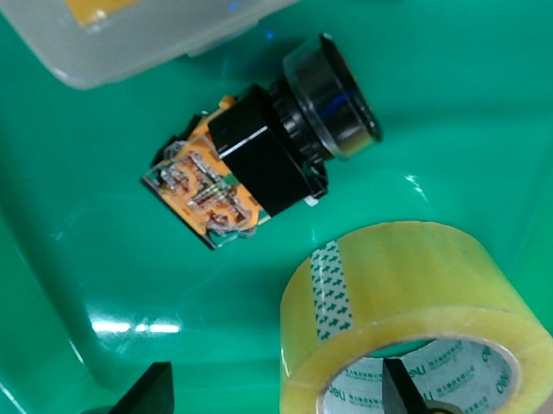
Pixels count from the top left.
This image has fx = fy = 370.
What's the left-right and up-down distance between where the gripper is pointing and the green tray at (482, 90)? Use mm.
right by 71 mm, up by 113 mm
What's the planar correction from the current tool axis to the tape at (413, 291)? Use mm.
right by 49 mm, up by 44 mm
